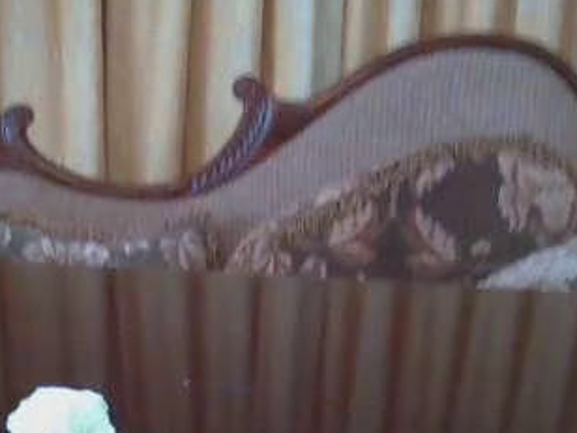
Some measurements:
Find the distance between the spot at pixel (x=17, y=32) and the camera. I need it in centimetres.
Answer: approximately 227 cm
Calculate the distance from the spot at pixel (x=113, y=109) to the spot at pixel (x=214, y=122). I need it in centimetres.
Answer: approximately 32 cm
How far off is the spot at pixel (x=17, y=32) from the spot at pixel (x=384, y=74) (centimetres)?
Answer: approximately 120 cm
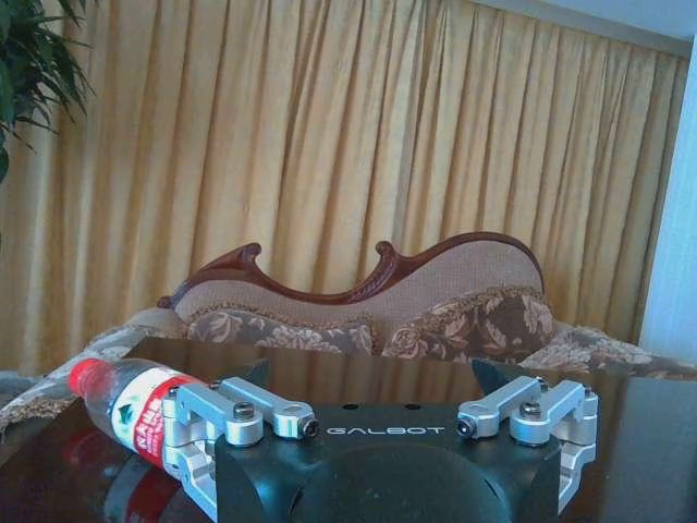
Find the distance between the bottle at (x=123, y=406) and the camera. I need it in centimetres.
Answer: approximately 30 cm
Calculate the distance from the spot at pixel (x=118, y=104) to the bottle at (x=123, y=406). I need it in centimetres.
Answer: approximately 223 cm
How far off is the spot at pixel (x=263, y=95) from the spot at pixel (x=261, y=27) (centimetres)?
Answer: approximately 34 cm
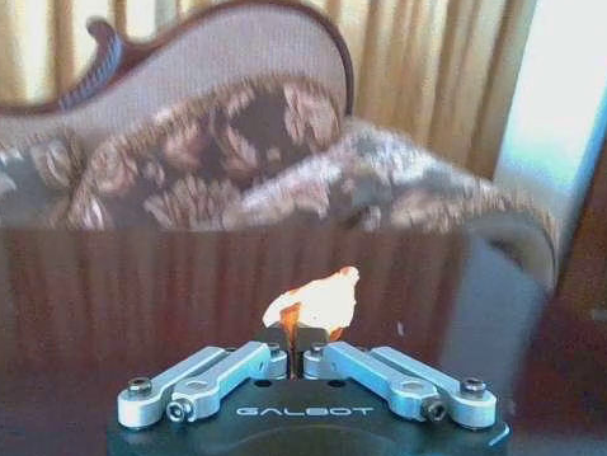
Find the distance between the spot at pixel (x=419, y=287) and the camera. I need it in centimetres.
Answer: approximately 42 cm
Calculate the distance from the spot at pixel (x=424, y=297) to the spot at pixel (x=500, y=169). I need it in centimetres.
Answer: approximately 183 cm
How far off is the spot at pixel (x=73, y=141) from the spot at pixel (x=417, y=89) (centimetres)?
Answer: approximately 155 cm
